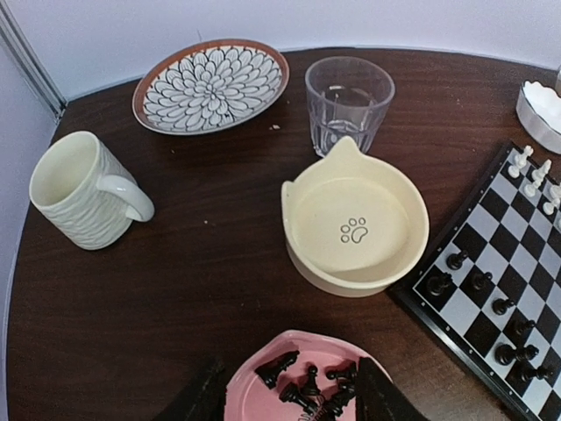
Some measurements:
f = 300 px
Operator: How much more distant from the viewpoint is the surface at column 268, row 82 than the surface at column 369, row 220?
Robot: 9.2 cm
Operator: Of the two, the surface at column 404, row 35 and the surface at column 323, row 319, which one is farther back?
Robot: the surface at column 404, row 35
Operator: For this image, determine the depth of the surface at column 379, row 342.
Robot: 22.8 cm
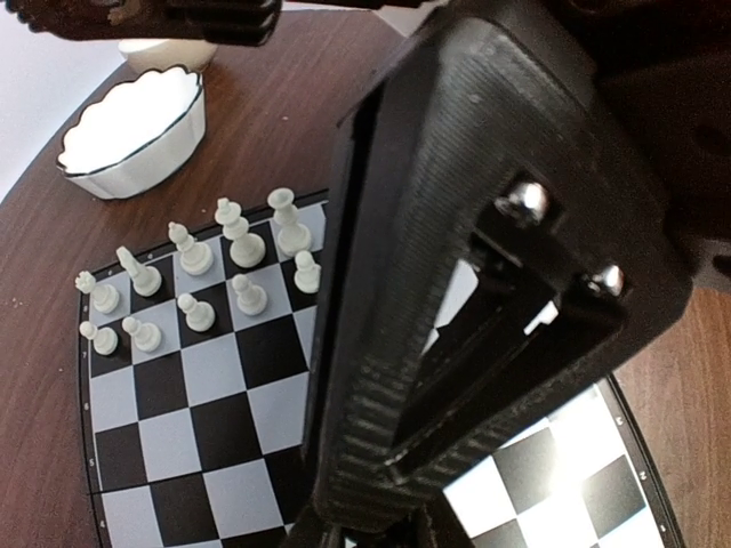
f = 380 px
Operator: How much more distant from the viewpoint is the surface at column 170, row 370 than the surface at column 524, row 29?
Robot: 13.7 cm
Operator: Of the two, the surface at column 491, row 283 and the surface at column 93, row 264, which one is farther back?
Robot: the surface at column 93, row 264
Operator: For this image, determine the depth of the surface at column 193, row 473.
Robot: 15.0 cm
